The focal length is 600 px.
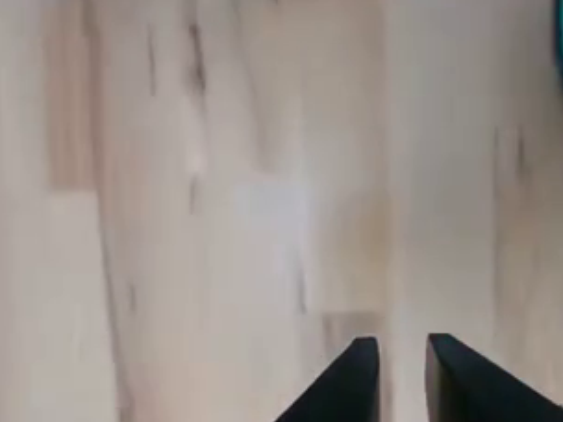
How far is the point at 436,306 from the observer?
9.90 inches

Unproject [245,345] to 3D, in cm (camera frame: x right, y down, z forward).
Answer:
(-1.6, 6.1, 27.2)

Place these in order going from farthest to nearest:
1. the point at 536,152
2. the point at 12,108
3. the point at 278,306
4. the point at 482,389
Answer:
1. the point at 12,108
2. the point at 278,306
3. the point at 536,152
4. the point at 482,389

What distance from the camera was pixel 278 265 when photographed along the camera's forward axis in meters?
0.266

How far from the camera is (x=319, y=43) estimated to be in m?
0.256

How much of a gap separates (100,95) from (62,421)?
15.6 centimetres

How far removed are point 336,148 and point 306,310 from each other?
0.235 feet

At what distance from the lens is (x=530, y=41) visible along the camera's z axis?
236mm

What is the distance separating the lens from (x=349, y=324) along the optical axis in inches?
10.26

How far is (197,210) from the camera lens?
0.896 feet

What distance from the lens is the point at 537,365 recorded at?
0.797 feet

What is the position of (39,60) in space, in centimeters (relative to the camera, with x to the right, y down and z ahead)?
(-10.7, -6.7, 28.5)

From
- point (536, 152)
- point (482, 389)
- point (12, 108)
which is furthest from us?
point (12, 108)

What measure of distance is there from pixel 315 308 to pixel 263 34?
0.392 ft

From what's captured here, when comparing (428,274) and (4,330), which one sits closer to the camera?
(428,274)

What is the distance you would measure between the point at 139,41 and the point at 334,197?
0.108m

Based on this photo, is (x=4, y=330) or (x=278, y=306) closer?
(x=278, y=306)

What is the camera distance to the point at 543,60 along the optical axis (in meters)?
0.236

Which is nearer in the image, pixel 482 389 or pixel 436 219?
pixel 482 389

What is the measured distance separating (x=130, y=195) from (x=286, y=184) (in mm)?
72

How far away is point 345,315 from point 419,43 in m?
0.119

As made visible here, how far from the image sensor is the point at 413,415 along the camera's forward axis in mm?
257

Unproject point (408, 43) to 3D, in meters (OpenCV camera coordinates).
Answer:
(0.053, -0.069, 0.248)
